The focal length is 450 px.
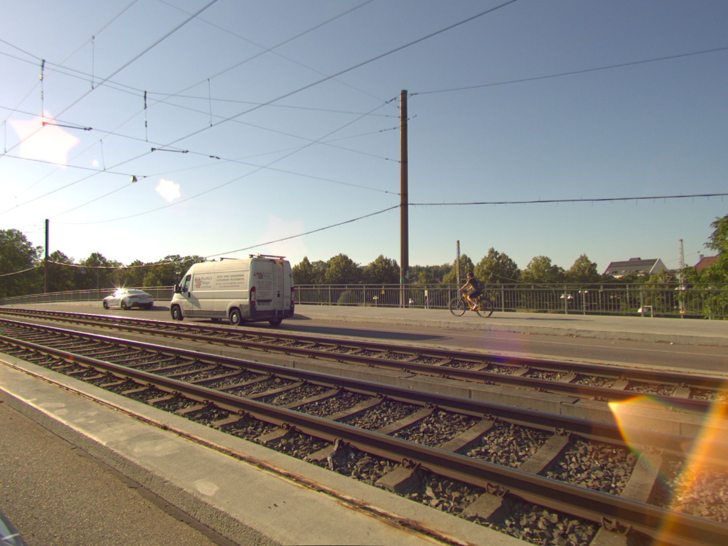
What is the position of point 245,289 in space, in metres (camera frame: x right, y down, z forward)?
(-4.09, 0.55, 15.47)

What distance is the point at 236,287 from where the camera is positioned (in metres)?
15.8

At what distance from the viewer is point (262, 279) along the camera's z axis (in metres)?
15.0

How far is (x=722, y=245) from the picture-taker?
21.5m

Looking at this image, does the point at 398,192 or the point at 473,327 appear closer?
the point at 473,327

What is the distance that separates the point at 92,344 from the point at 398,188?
17.3 meters

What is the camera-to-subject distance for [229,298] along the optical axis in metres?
16.0

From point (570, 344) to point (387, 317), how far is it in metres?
8.21

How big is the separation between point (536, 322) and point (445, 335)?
154 inches

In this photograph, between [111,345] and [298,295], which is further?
[298,295]

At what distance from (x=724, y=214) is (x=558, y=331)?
37.6 feet

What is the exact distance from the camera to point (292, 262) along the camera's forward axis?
15418mm

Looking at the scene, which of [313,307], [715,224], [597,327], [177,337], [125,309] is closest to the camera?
[177,337]

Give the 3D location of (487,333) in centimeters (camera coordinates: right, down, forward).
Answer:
(394, 188, 1492)

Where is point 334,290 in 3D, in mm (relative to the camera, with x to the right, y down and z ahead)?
(-1780, 986, 26505)

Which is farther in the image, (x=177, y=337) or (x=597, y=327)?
(x=597, y=327)

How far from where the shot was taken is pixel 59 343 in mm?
10595

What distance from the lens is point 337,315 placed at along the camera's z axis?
20.7 metres

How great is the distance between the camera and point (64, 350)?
9.56m

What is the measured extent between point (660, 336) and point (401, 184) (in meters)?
14.2

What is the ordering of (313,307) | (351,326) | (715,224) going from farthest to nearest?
(715,224)
(351,326)
(313,307)

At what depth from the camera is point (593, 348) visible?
36.6ft

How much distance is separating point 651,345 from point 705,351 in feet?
4.25
